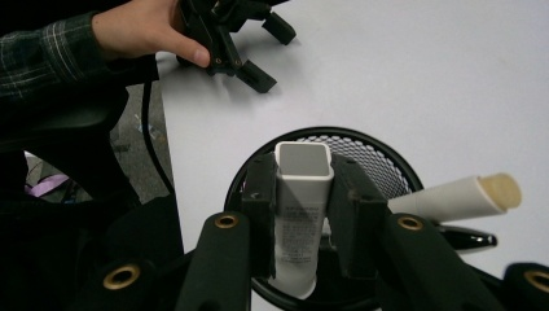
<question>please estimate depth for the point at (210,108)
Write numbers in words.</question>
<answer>Three hundred twenty-two millimetres.</answer>
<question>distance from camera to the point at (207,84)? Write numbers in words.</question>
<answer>Three hundred forty-nine millimetres.</answer>
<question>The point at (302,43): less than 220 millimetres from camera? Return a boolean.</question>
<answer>False</answer>
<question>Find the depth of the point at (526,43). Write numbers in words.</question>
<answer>Two hundred ninety-six millimetres.</answer>
